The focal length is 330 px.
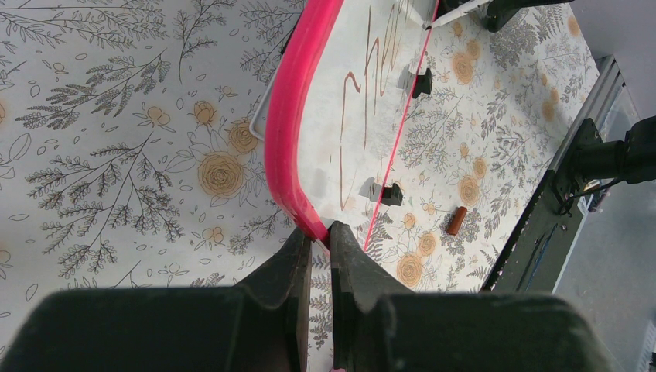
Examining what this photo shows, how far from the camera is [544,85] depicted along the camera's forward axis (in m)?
0.571

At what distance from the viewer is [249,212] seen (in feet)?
0.980

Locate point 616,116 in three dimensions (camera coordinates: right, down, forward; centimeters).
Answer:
(61.4, -15.6, 70.4)

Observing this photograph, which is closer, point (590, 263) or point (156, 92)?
point (156, 92)

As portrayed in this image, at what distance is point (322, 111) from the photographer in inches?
3.57

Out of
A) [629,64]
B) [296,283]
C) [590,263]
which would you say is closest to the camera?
[296,283]

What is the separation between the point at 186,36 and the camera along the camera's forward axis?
283 mm

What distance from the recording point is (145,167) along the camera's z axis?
0.854 feet

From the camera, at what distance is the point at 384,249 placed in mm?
372

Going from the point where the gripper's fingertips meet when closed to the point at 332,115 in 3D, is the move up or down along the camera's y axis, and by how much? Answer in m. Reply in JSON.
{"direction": "up", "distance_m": 0.041}

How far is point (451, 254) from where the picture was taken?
16.73 inches

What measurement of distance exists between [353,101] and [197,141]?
20.3cm

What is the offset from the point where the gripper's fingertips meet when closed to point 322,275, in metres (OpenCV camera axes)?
(-0.004, 0.067, 0.181)

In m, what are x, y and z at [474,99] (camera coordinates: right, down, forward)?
(0.206, -0.128, 0.471)

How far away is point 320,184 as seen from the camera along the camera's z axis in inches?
4.26

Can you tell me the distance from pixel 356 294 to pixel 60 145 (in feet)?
0.861

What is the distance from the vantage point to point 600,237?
62.7cm

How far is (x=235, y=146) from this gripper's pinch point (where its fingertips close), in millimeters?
178

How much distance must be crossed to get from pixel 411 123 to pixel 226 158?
22.8cm

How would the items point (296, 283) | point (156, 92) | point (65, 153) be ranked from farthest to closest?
point (156, 92) → point (65, 153) → point (296, 283)

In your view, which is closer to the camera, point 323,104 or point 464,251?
point 323,104

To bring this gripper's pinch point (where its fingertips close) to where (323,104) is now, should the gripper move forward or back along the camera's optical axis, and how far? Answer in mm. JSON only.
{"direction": "back", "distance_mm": 59}

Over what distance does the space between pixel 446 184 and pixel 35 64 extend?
0.418m

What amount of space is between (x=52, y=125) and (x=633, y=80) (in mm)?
1021

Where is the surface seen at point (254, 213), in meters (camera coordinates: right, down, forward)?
(-0.068, 0.022, 0.301)

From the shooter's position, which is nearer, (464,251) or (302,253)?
(302,253)

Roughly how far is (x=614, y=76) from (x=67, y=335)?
3.201 ft
